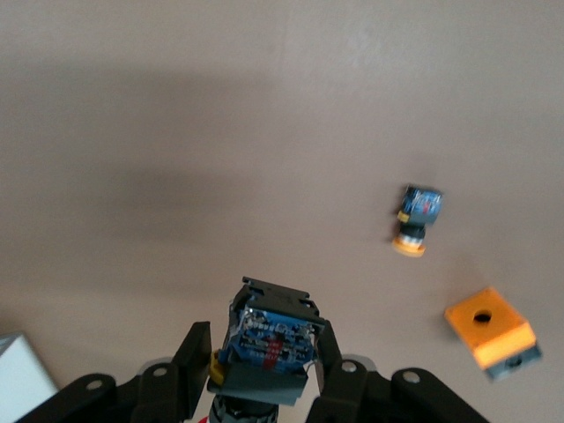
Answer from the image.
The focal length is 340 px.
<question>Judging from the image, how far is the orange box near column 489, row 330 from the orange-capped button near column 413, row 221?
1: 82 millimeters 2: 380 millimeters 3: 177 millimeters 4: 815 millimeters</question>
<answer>3</answer>
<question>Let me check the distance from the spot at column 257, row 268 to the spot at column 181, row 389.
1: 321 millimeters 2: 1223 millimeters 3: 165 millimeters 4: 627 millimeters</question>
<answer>1</answer>
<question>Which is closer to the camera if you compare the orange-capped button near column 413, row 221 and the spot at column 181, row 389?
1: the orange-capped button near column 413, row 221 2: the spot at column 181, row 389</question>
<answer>2</answer>
